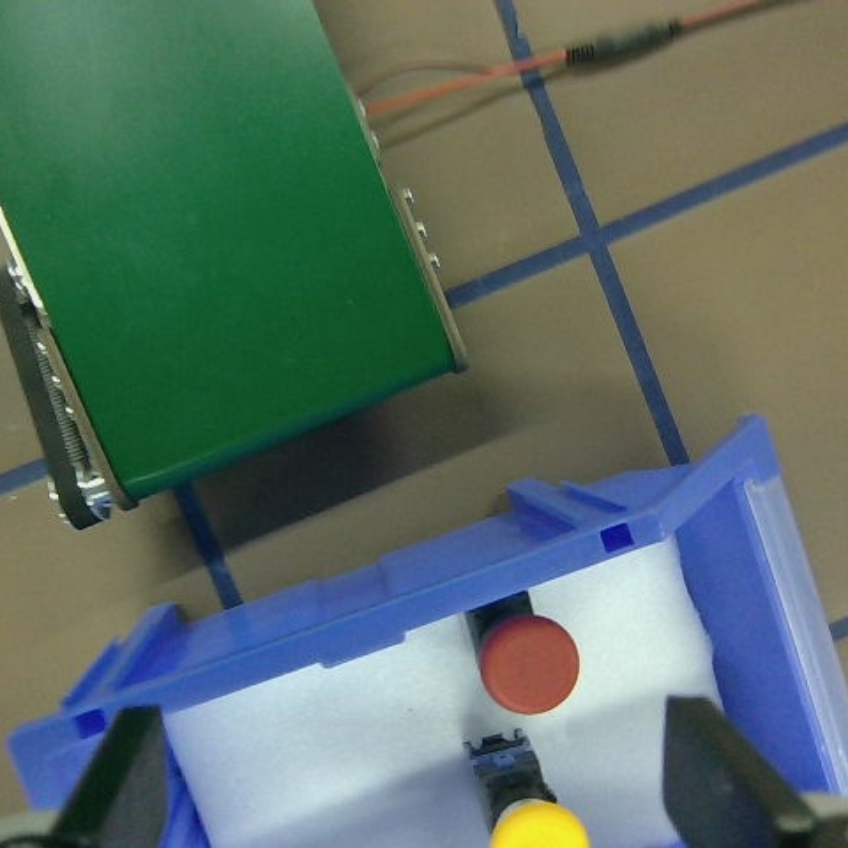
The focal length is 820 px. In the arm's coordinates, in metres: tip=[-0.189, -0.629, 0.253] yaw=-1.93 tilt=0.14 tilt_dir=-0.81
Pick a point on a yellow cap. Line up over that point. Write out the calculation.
Yellow cap: pixel (530, 822)
Where the gripper would land: (363, 597)
Offset right in the image ≈ 0.069 m
Offset up in the image ≈ -0.102 m
Image right, in the arm's axes = (cos(yaw), sin(yaw)) = (cos(-1.93), sin(-1.93)) = (-0.352, -0.936)
Image up, in the arm's axes = (-sin(yaw), cos(yaw)) = (0.936, -0.352)
Move = offset right * image right + offset up * image up = 0.069 * (-0.352, -0.936) + (-0.102) * (0.936, -0.352) = (-0.120, -0.029) m
New position = tip + move = (-0.189, -0.629) + (-0.120, -0.029) = (-0.309, -0.658) m
Distance to move = sqrt((-0.120)^2 + (-0.029)^2) = 0.123 m
Lined up to begin with (within 0.02 m)? 0.123 >= 0.02, so no
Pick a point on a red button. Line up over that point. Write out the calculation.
Red button: pixel (527, 658)
Where the gripper would land: (363, 597)
Offset right in the image ≈ 0.072 m
Offset up in the image ≈ -0.038 m
Image right, in the arm's axes = (cos(yaw), sin(yaw)) = (cos(-1.93), sin(-1.93)) = (-0.352, -0.936)
Image up, in the arm's axes = (-sin(yaw), cos(yaw)) = (0.936, -0.352)
Move = offset right * image right + offset up * image up = 0.072 * (-0.352, -0.936) + (-0.038) * (0.936, -0.352) = (-0.061, -0.054) m
New position = tip + move = (-0.189, -0.629) + (-0.061, -0.054) = (-0.250, -0.683) m
Distance to move = sqrt((-0.061)^2 + (-0.054)^2) = 0.081 m
Lined up to begin with (within 0.02 m)? 0.081 >= 0.02, so no
